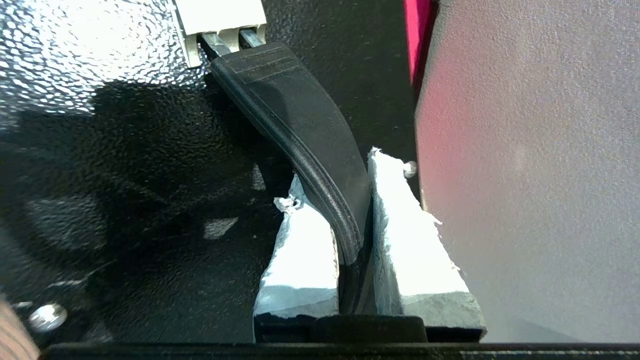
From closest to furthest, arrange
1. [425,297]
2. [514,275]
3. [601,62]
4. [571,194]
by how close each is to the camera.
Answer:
[425,297]
[601,62]
[571,194]
[514,275]

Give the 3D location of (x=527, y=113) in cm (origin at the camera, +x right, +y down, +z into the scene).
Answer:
(17.5, -5.8, 27.1)

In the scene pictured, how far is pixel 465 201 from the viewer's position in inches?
14.65

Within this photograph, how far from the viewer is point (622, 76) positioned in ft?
0.69

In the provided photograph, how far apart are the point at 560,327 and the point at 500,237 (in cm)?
10.8

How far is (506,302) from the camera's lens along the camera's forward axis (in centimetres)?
38.4

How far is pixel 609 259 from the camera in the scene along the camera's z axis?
0.872 feet

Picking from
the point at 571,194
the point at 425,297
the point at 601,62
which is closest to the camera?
the point at 425,297

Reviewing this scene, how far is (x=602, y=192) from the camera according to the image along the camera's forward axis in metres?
0.25

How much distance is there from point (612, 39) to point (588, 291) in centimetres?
21.8

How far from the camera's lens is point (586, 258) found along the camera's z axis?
0.923 feet

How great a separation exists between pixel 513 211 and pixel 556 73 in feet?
0.46

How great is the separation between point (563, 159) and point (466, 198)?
117 millimetres

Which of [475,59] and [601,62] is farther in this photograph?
[475,59]

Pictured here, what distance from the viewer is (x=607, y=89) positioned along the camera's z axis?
220 millimetres

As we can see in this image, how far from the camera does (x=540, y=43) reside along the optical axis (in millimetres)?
241

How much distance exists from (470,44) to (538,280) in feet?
0.81

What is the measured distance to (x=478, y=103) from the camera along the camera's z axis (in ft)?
1.00

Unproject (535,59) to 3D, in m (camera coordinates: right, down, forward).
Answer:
(0.166, -0.095, 0.249)

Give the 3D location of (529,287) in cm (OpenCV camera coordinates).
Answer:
(22.6, 11.5, 34.8)

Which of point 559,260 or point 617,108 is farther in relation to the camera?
point 559,260

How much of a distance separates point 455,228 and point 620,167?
19.3cm

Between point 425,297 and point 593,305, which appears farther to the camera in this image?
point 593,305
